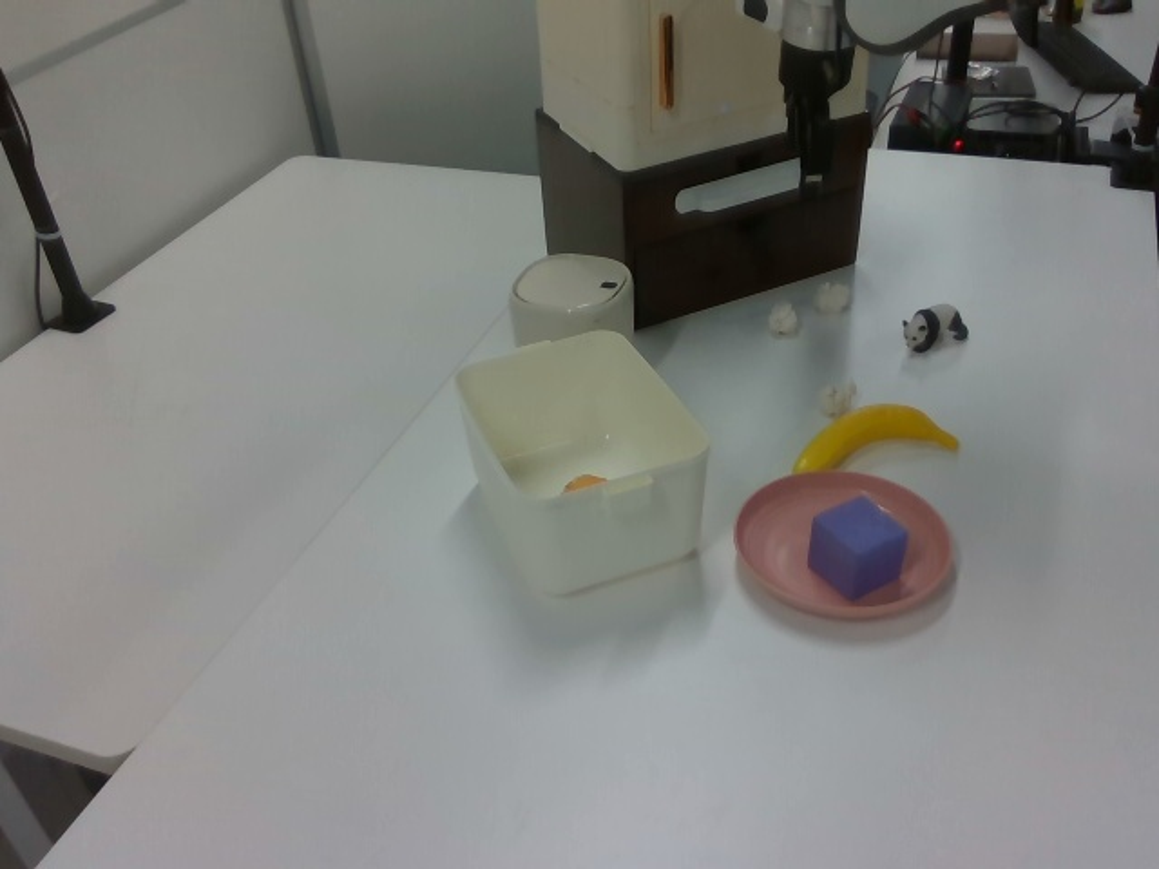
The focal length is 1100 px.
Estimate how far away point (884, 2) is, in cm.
92.8
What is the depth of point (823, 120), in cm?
113.0
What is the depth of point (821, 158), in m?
1.173
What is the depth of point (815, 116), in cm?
113.7
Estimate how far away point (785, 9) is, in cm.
108.2
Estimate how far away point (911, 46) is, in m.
0.959
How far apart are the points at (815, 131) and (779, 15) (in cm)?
11.9
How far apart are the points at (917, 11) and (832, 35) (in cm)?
15.7
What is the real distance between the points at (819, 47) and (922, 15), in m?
0.169
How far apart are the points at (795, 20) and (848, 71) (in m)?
0.088
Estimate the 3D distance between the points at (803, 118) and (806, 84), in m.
0.047
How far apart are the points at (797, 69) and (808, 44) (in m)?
0.037
